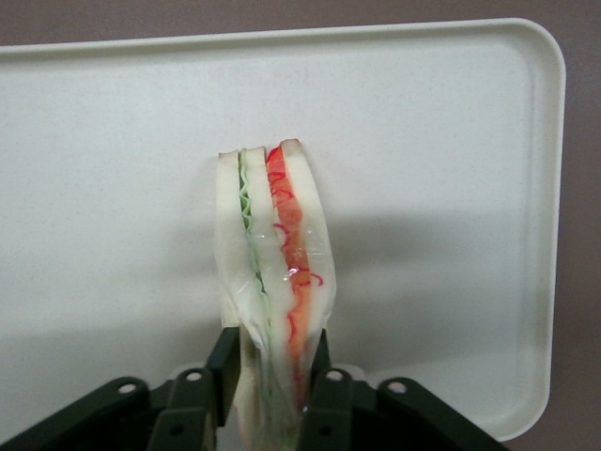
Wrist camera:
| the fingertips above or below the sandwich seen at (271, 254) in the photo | below |
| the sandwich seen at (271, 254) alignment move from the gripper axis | left by 2 mm and up by 42 mm |
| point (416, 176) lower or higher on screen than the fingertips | higher |
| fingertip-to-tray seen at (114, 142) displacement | left by 91 mm, up by 93 mm and forward by 51 mm |
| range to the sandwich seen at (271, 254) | 160 mm |
